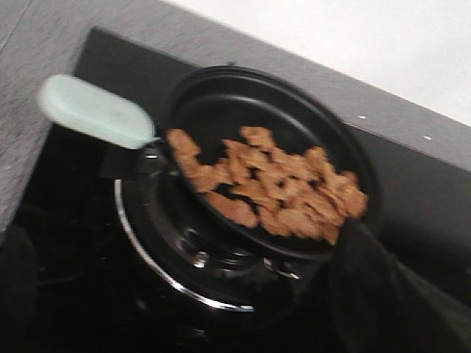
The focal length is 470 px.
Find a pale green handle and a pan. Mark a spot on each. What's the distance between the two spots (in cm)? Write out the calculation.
Pale green handle: pixel (84, 108), depth ≈ 24.2 cm
Pan: pixel (217, 100), depth ≈ 36.7 cm
Offset in the image plane ≈ 7.6 cm
Depth offset = 36.7 - 24.2 = 12.5 cm
Total distance = sqrt(offset in the image plane^2 + depth offset^2) = sqrt(7.6^2 + 12.5^2) = 14.6 cm
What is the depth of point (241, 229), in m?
0.265
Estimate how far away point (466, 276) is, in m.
0.445
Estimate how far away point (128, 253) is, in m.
0.332
